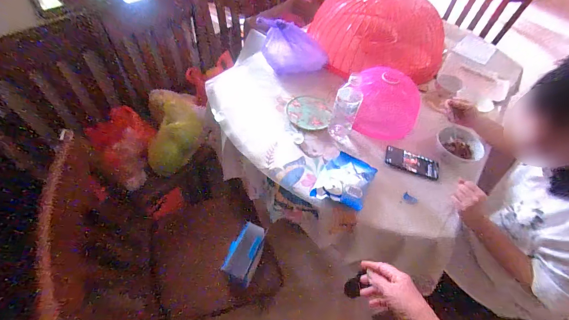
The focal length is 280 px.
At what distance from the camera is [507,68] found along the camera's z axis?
1.199 meters

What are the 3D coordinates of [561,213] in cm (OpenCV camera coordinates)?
(58.9, 11.3, 58.5)

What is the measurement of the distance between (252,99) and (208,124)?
0.733 ft

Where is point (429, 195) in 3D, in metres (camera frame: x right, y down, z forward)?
(0.394, 0.097, 0.745)

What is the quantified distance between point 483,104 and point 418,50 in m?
0.296

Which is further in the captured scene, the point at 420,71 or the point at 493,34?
the point at 493,34

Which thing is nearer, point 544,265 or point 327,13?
point 544,265

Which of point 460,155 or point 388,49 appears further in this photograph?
point 388,49

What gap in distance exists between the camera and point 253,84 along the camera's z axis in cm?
100.4

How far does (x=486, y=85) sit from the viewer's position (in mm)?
1055

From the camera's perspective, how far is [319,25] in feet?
3.517

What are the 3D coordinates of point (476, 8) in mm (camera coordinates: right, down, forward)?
(1202, -950, 1718)

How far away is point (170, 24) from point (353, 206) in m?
1.095

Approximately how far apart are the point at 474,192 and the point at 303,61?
26.30 inches

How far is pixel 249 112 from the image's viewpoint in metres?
0.950

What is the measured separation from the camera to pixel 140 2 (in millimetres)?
1066

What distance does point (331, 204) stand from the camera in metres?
0.723

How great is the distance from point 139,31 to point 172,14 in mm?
166

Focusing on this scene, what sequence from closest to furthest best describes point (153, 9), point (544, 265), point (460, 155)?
point (544, 265)
point (460, 155)
point (153, 9)

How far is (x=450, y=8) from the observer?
1823 mm

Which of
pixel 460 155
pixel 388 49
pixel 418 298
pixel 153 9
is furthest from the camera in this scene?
pixel 153 9

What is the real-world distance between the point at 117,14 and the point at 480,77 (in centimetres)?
141.5

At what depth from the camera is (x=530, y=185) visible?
69.1 cm
